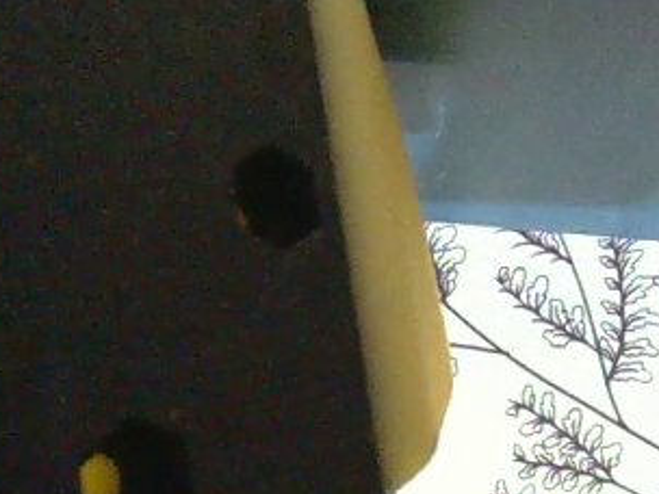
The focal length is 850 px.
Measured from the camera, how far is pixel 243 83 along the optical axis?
4.8 centimetres

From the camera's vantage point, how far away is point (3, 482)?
35 millimetres

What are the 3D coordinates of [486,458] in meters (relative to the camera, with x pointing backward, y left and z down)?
(-0.130, -0.024, 0.033)

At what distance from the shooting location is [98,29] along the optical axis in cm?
4.3

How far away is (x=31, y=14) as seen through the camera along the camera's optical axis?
41 mm

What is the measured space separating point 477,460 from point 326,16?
93 mm

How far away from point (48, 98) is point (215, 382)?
0.016 meters

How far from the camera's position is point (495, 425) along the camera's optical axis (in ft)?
0.428

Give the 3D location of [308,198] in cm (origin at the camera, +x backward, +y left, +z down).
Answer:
(-5.0, 0.1, -0.3)

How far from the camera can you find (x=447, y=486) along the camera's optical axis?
0.130 metres

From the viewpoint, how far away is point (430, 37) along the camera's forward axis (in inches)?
2.75

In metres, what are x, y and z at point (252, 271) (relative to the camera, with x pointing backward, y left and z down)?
(-0.046, 0.004, 0.001)

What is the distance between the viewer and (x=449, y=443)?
13.1 centimetres

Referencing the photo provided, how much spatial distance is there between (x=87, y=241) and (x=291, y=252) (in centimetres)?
1.2

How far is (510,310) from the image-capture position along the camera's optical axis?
0.134m

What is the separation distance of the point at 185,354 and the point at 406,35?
0.038 meters

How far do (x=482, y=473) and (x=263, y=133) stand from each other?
3.75 inches
